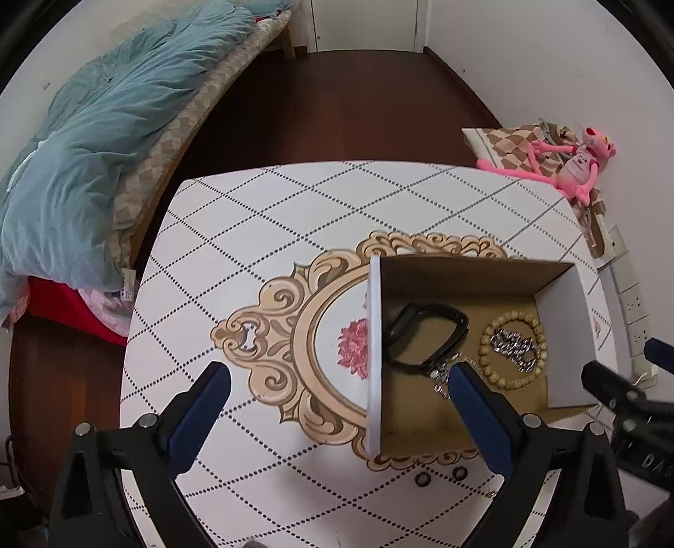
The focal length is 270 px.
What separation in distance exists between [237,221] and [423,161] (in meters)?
0.887

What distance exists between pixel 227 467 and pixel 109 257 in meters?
0.309

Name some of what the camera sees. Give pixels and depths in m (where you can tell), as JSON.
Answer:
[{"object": "teal duvet", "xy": [82, 155]}, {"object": "pink plush toy", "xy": [577, 164]}, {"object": "thin silver chain", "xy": [441, 376]}, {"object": "black band", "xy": [428, 334]}, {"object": "open cardboard box", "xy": [568, 312], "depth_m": 0.163}, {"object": "table", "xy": [257, 234], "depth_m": 0.269}]

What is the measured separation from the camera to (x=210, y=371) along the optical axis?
93 mm

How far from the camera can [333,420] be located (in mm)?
187

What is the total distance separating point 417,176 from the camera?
0.293m

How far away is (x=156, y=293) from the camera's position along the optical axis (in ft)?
0.803

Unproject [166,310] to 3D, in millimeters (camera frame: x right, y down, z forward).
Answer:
(-176, 36, 235)

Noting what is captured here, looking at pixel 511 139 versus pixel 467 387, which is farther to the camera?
pixel 511 139

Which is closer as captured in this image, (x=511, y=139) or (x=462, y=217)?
(x=462, y=217)

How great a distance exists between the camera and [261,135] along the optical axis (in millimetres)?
1065

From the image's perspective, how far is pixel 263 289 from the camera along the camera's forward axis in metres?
0.240

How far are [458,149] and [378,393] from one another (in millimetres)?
1158

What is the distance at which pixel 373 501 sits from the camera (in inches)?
6.04

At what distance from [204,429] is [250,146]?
118.1cm

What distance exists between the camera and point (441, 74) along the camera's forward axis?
1.376 metres

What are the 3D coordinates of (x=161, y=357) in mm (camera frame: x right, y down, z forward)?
(-172, 80, 214)

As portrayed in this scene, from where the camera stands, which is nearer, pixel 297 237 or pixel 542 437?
pixel 542 437
